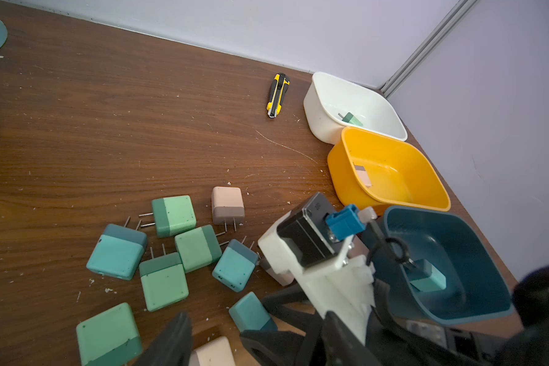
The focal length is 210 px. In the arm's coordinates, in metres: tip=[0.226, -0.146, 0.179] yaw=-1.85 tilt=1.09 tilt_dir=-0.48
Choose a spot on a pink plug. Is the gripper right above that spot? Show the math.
Pink plug: at (214, 351)
Going straight down, the gripper lands at: (199, 332)
Gap right in the image ≈ 0.013 m
Gap up in the image ≈ -0.016 m
Image right, in the arm's axes = (cos(yaw), sin(yaw)) = (cos(-1.85), sin(-1.85)) = (-0.276, -0.961)
Image up, in the arm's axes = (-sin(yaw), cos(yaw)) = (0.961, -0.276)
Move = gap right · image right + gap up · image up = 0.013 · (-0.276, -0.961) + (-0.016) · (0.961, -0.276) = (-0.019, -0.008) m
Goal = tip + move = (0.226, -0.146) + (-0.019, -0.008) = (0.207, -0.154) m
Length of the move = √((-0.019)² + (-0.008)²) = 0.021 m
Lined up (within 0.02 m)? 0.021 ≥ 0.02, so no
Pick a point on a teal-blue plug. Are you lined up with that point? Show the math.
Teal-blue plug: at (250, 311)
Going straight down, the gripper lands at: (199, 332)
Gap right in the image ≈ 0.044 m
Gap up in the image ≈ 0.017 m
Image right, in the arm's axes = (cos(yaw), sin(yaw)) = (cos(-1.85), sin(-1.85)) = (-0.276, -0.961)
Image up, in the arm's axes = (-sin(yaw), cos(yaw)) = (0.961, -0.276)
Move = gap right · image right + gap up · image up = 0.044 · (-0.276, -0.961) + 0.017 · (0.961, -0.276) = (0.004, -0.047) m
Goal = tip + move = (0.226, -0.146) + (0.004, -0.047) = (0.230, -0.193) m
Length of the move = √(0.004² + (-0.047)²) = 0.047 m
Lined up (within 0.02 m)? 0.047 ≥ 0.02, so no
